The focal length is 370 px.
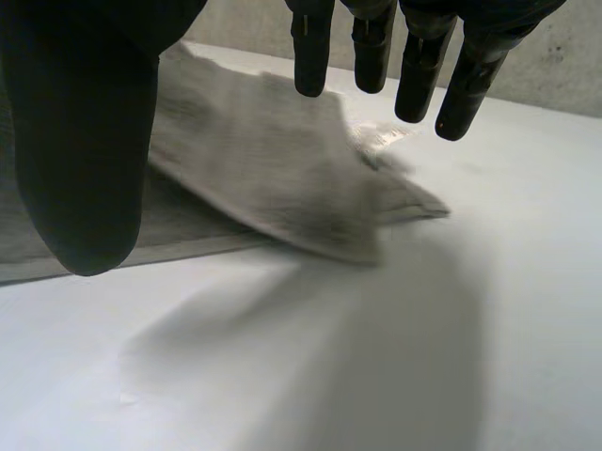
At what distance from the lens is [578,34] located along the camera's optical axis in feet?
1.578

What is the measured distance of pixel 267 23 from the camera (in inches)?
28.91

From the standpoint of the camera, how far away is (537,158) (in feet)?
1.245

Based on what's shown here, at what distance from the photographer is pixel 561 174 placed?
13.90 inches

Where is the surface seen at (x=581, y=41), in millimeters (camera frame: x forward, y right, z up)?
(482, 372, 237)

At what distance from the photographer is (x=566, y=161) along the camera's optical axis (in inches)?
14.94

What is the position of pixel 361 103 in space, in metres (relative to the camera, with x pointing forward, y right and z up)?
(0.465, 0.080, 0.149)

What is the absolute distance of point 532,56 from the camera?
0.517 meters

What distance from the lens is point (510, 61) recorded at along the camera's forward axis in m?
0.532

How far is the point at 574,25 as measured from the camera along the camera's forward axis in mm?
479

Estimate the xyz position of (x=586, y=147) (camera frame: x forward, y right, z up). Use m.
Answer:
(0.414, 0.326, 0.084)

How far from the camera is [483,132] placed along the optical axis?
0.422m

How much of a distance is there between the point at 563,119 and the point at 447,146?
0.237m
